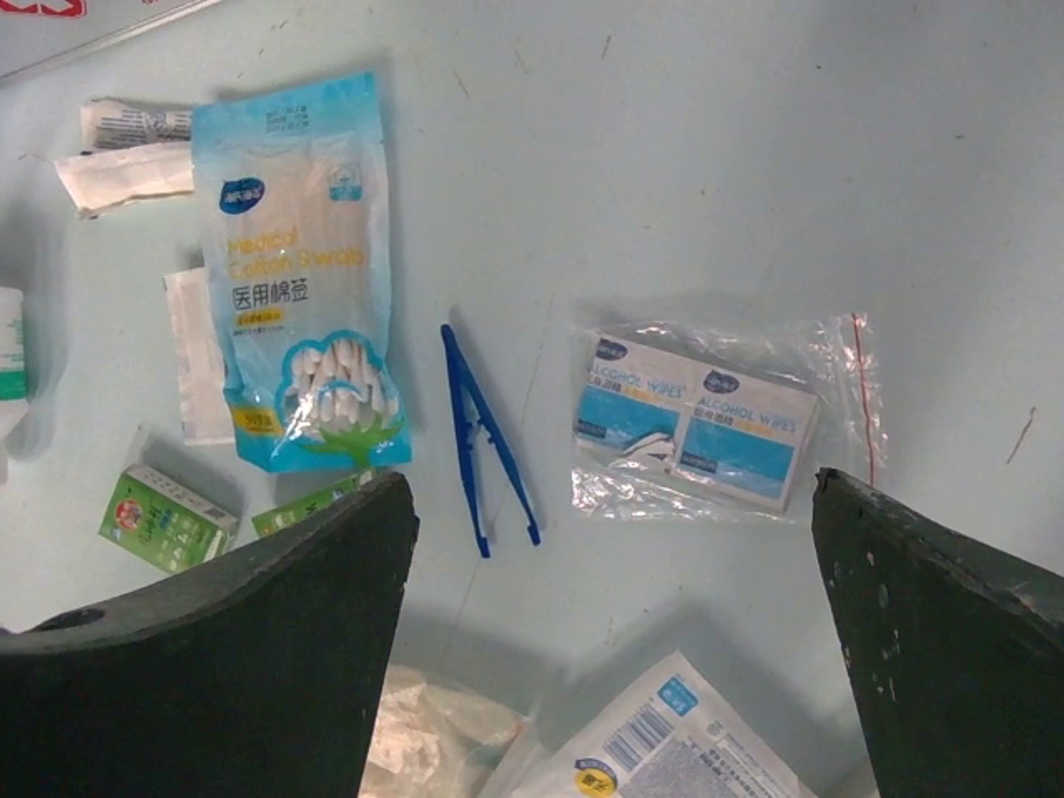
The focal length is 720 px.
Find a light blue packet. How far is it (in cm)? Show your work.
Position in the image: (288, 145)
Endpoints: (280, 91), (322, 468)
Size in the image = √((322 − 280)² + (468 − 91)²) = 379 px
Physical size ≈ 17.7 cm
Distance = focal length × physical size ÷ size in the image = 720 × 17.7 ÷ 379 = 33.6 cm
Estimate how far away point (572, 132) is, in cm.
31.5
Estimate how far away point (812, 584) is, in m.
0.310
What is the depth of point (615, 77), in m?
0.311
